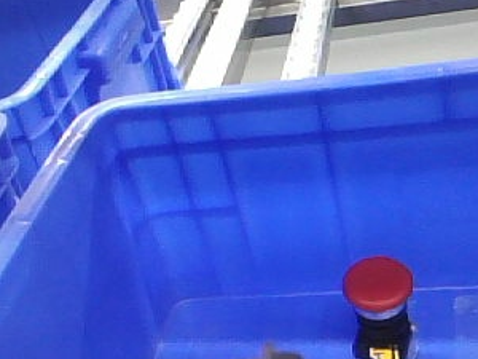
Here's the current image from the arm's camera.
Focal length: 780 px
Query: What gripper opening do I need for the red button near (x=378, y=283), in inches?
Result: 1.5 in
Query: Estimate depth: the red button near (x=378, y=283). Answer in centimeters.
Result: 42.9 cm
